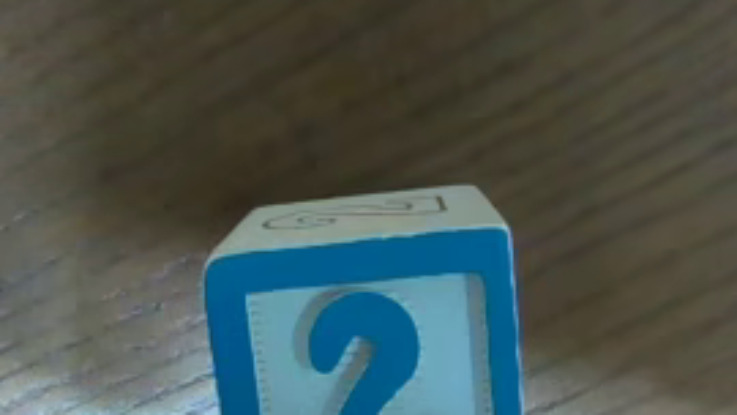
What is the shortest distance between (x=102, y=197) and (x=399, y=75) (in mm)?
41

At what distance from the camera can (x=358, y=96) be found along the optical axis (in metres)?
0.110

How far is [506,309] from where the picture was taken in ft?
0.272

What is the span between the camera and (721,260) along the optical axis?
0.113m

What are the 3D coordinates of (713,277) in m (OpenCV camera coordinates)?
(0.043, 0.009, 0.113)

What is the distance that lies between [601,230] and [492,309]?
0.035 m

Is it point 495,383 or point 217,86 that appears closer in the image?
point 495,383

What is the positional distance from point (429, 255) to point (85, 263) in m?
0.054

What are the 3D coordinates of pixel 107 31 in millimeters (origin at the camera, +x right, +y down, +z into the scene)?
(-32, -22, 110)

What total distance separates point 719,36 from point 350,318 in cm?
5.9

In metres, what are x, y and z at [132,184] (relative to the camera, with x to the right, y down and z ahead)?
(-0.030, -0.003, 0.113)

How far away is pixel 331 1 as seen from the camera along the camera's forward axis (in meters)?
0.109

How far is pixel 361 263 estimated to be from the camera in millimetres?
82

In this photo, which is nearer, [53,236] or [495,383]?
[495,383]

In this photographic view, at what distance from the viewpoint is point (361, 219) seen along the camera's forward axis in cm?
9.3

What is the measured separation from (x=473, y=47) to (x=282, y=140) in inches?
1.02

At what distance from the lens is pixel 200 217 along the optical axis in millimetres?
113

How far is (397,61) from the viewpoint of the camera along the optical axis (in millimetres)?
110

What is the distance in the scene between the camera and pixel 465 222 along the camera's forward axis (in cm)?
8.5

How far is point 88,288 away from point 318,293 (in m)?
0.046
